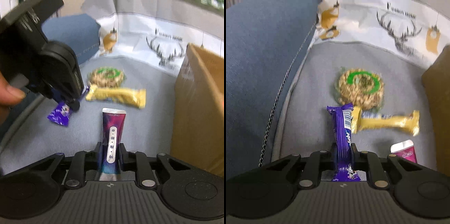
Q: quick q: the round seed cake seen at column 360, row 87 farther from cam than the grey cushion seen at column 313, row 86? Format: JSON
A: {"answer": false}
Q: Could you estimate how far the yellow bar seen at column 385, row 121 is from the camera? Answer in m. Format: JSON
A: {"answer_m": 0.184}
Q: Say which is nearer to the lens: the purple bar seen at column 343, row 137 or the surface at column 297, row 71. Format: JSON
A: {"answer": "purple bar seen at column 343, row 137"}
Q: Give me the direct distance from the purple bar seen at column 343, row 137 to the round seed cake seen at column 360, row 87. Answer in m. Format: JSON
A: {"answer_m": 0.100}
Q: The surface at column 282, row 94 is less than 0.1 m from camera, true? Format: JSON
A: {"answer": false}
